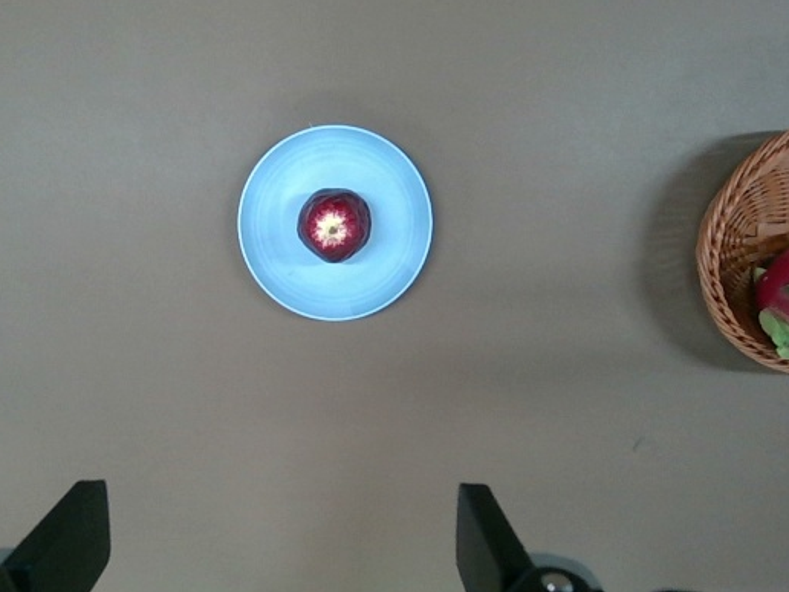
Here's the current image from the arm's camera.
### The apple: how wide? [m] Reply in plain English.
Around 0.069 m across.

### The blue plate: how wide? [m] Reply in plain English.
Around 0.199 m across.

### If I'm looking through this camera, how far away is the apple? [m] Reply in plain English.
Looks like 0.548 m.

